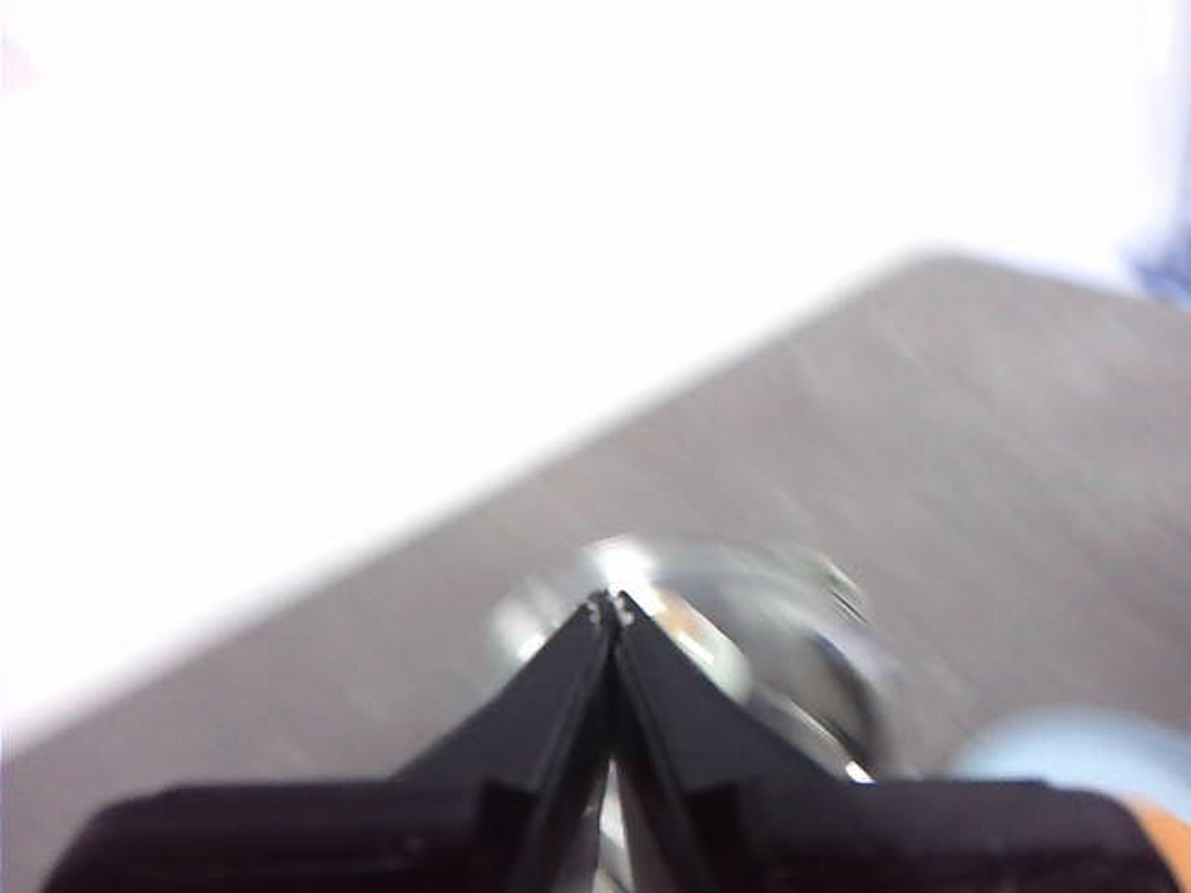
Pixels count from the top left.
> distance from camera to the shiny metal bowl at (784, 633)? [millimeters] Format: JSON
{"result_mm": 525}
